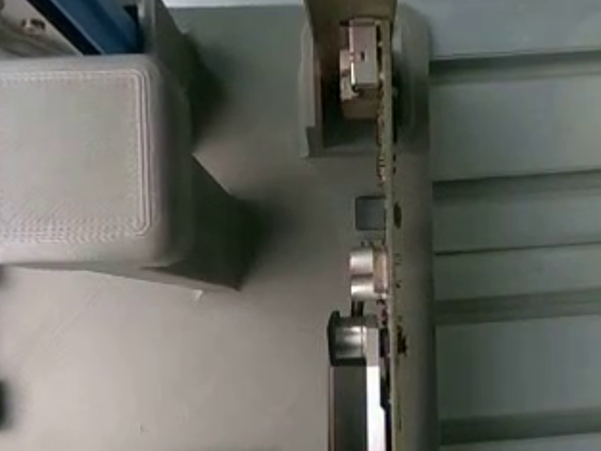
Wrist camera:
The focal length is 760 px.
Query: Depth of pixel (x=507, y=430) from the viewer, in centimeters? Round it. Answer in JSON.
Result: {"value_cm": 24}
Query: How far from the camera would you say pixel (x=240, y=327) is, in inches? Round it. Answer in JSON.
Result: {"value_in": 10}
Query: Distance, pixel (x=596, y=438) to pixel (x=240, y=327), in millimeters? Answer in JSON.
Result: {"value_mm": 123}
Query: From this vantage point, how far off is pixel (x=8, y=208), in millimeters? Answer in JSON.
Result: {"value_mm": 108}
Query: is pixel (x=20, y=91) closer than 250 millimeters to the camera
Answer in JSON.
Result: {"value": true}
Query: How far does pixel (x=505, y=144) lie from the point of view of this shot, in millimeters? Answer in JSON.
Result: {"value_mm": 251}
